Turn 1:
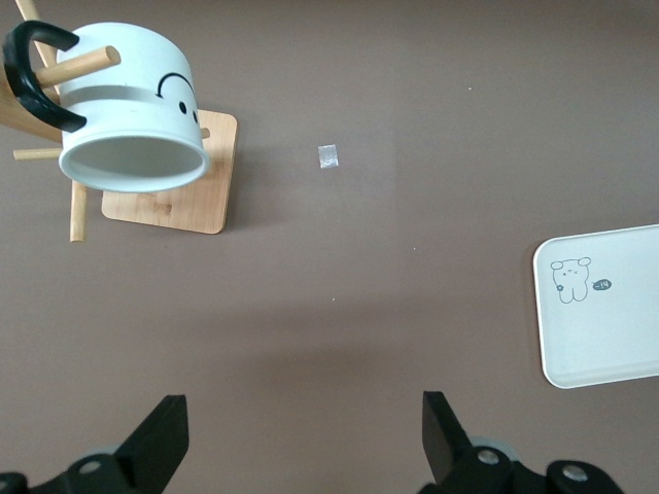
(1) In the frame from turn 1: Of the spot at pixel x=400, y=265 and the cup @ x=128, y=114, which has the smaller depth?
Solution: the cup @ x=128, y=114
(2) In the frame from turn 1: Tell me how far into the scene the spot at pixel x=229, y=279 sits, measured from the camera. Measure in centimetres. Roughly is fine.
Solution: about 55 centimeters
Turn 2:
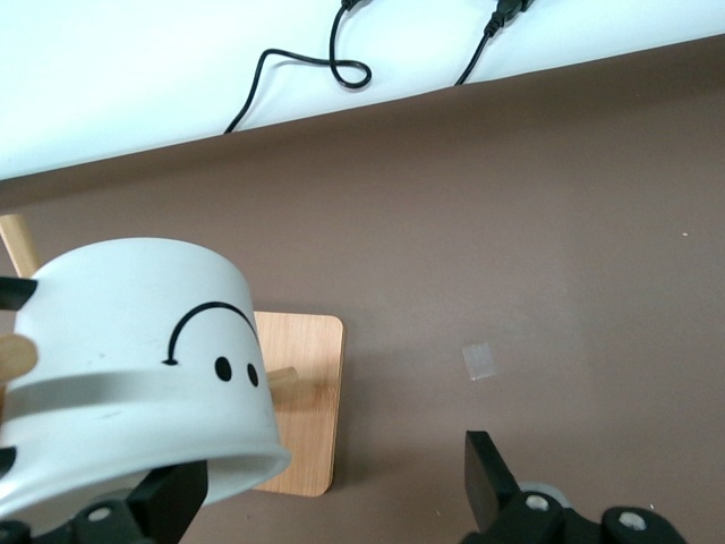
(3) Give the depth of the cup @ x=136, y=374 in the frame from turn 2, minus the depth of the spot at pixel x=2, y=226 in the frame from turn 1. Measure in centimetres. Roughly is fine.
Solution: -40 centimeters
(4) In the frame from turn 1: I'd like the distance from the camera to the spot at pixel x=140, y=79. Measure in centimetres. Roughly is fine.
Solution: about 25 centimeters
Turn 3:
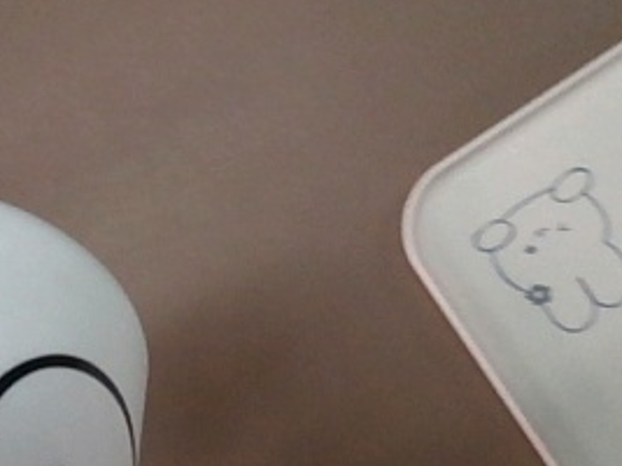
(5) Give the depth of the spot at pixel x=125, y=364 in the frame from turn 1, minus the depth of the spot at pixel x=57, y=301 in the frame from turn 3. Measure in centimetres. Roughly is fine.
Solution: 39 centimeters
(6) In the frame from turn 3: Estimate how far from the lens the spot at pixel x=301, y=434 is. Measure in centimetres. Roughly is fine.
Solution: about 42 centimeters
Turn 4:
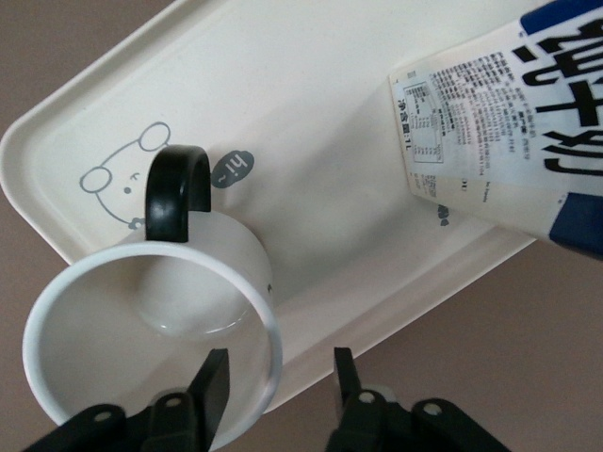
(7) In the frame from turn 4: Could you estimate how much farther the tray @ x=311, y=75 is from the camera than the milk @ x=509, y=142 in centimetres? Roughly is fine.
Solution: about 7 centimeters
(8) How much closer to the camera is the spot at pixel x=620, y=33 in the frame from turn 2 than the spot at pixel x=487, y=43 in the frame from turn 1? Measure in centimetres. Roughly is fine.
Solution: 9 centimeters
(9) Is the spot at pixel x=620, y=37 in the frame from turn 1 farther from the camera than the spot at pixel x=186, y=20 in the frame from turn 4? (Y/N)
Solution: Y
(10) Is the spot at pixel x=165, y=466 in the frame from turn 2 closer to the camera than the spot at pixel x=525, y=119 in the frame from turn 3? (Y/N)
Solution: Y
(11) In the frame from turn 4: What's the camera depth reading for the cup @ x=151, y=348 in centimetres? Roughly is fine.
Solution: about 19 centimeters
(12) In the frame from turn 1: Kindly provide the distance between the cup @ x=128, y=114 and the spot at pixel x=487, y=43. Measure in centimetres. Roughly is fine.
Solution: about 50 centimeters
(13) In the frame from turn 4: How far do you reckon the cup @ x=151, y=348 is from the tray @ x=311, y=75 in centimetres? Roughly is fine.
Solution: about 17 centimeters
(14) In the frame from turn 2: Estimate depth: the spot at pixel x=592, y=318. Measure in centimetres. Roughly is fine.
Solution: about 39 centimeters
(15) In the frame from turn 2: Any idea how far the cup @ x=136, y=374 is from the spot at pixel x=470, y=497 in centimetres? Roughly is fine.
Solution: about 11 centimeters
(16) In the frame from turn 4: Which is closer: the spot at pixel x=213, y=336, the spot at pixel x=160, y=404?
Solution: the spot at pixel x=160, y=404
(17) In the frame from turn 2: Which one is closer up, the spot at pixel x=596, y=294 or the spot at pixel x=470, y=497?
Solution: the spot at pixel x=470, y=497
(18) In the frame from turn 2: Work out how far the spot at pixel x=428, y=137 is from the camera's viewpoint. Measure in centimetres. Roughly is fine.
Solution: about 46 centimeters
